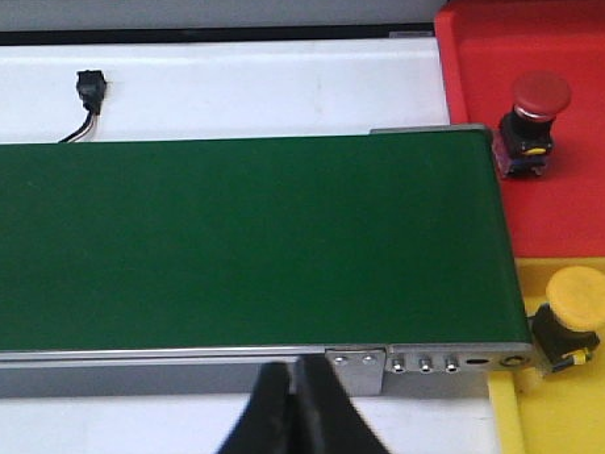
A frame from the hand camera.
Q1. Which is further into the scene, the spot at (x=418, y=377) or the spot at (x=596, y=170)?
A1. the spot at (x=596, y=170)

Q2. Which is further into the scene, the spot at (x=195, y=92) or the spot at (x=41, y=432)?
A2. the spot at (x=195, y=92)

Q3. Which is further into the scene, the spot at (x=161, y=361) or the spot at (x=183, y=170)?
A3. the spot at (x=183, y=170)

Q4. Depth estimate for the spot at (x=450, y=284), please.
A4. 364 mm

